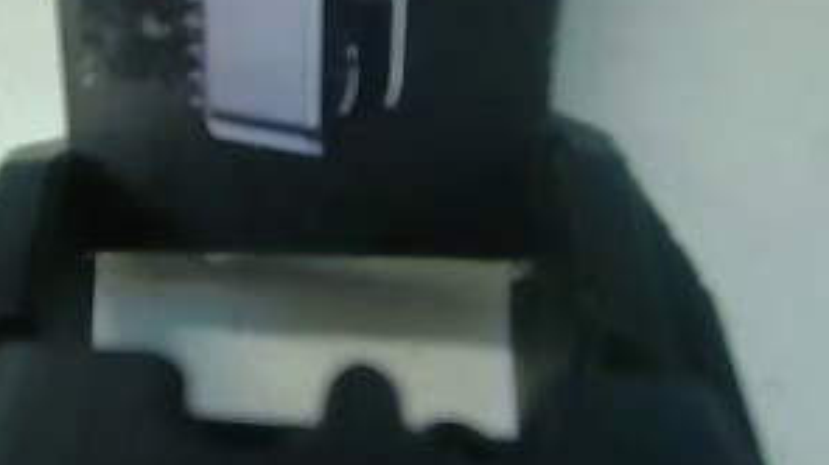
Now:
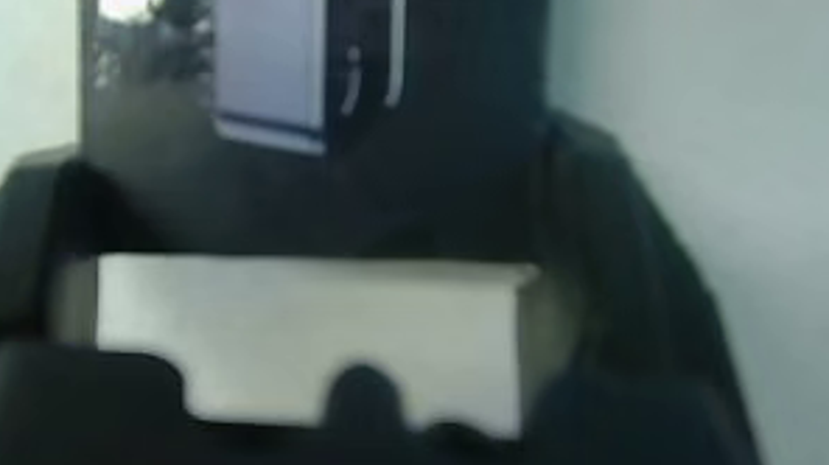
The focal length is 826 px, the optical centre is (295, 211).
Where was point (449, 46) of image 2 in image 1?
moved
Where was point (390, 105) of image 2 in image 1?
moved
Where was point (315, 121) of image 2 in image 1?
moved
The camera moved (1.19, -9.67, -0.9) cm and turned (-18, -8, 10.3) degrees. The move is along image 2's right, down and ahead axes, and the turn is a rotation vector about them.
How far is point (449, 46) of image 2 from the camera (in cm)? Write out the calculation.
In image 1: it moved, so can't triangulate
Depth ≈ 10.1 cm
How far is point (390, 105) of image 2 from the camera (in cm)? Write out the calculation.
In image 1: it moved, so can't triangulate
Depth ≈ 10.2 cm
